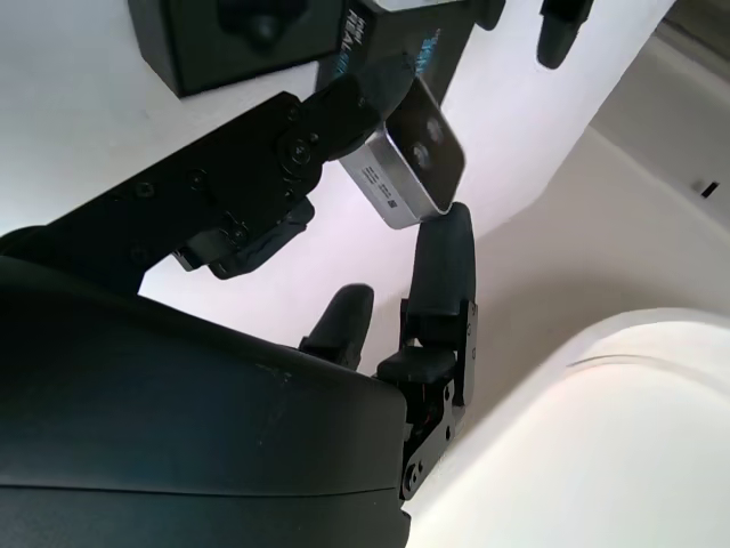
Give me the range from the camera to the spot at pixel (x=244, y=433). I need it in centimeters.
6.5 cm
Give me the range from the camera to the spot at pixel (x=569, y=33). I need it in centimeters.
27.3 cm
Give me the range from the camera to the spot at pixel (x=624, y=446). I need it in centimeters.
71.3 cm
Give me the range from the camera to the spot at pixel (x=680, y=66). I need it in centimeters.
153.6 cm
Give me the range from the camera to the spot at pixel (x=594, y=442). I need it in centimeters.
71.3 cm
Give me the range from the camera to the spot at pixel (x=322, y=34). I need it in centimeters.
21.2 cm
